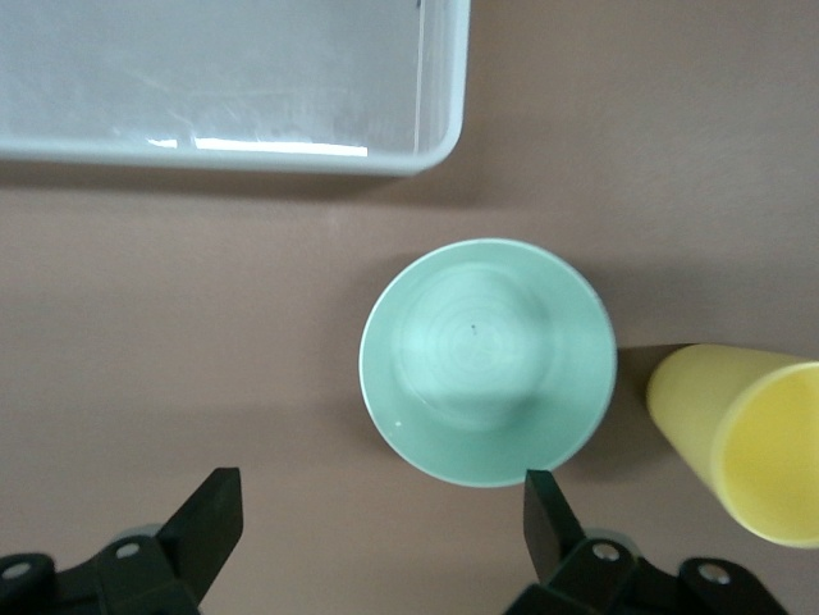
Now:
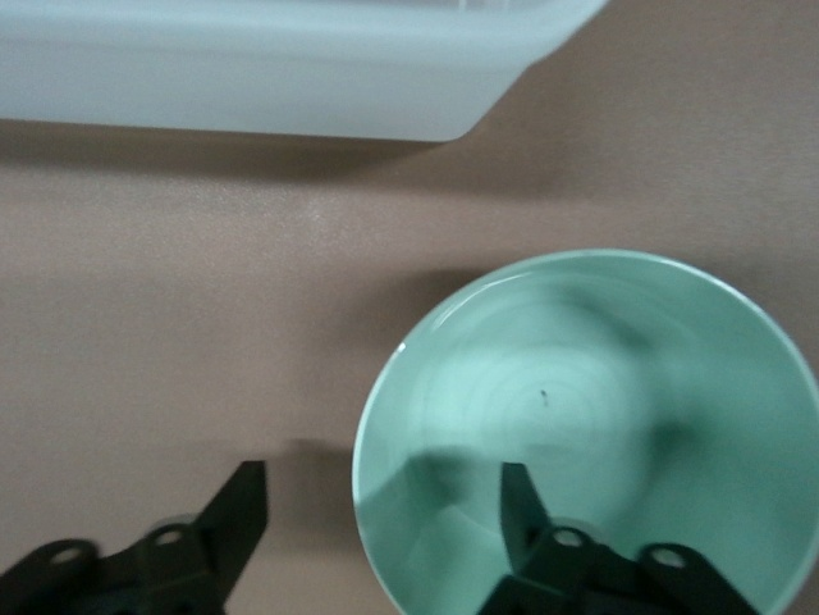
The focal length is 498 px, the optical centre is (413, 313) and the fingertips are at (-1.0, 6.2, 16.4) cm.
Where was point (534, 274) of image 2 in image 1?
[463, 254]
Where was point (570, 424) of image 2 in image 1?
[490, 345]
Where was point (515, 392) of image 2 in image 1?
[456, 327]
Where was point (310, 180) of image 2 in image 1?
[328, 199]
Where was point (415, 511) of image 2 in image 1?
[396, 397]
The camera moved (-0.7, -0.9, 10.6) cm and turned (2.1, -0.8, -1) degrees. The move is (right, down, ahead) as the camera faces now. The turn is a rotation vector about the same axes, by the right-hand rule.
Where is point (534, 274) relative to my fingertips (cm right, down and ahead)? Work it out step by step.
In image 1: (463, 254)
Lens distortion: small
With the camera's turn undone = (463, 254) rotated by (-2.1, 0.8, 1) degrees = (471, 273)
Shift in x = 471 - 534 = -63 px
Pixels from centre = 471 - 413 = 58 px
Depth = (focal length * move right - pixels from centre * move ahead) / shift = (498 * (-0.7) - 58 * 10.6) / (-63) = (-348.6 - 614.8) / (-63) = -963.4 / (-63) = 15.3 cm
Right of the camera = (x - centre x) * depth / focal length = (534 - 413) * 15.3 / 498 = 3.7 cm
Down from the camera = (y - centre y) * depth / focal length = (274 - 313) * 15.3 / 498 = -1.2 cm
From the fingertips = (right, down, depth) - fingertips = (3.7, -1.2, 15.3) - (-1.0, 6.2, 16.4) = (4.7, -7.4, -1.1) cm
Would the fingertips close on that exact spot? no
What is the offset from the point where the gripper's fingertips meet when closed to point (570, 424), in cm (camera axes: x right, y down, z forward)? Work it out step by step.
In image 1: (490, 345)
Lens distortion: small
With the camera's turn undone = (490, 345) rotated by (-2.1, 0.8, 1) degrees = (497, 365)
Shift in x = 497 - 570 = -73 px
Pixels from centre = 497 - 413 = 84 px
Depth = (focal length * move right - pixels from centre * move ahead) / shift = (498 * (-0.7) - 84 * 10.6) / (-73) = (-348.6 - 890.4) / (-73) = -1239 / (-73) = 17.0 cm
Right of the camera = (x - centre x) * depth / focal length = (570 - 413) * 17.0 / 498 = 5.4 cm
Down from the camera = (y - centre y) * depth / focal length = (424 - 313) * 17.0 / 498 = 3.8 cm
From the fingertips = (right, down, depth) - fingertips = (5.4, 3.8, 17.0) - (-1.0, 6.2, 16.4) = (6.4, -2.4, 0.6) cm
Would the fingertips close on that exact spot? no
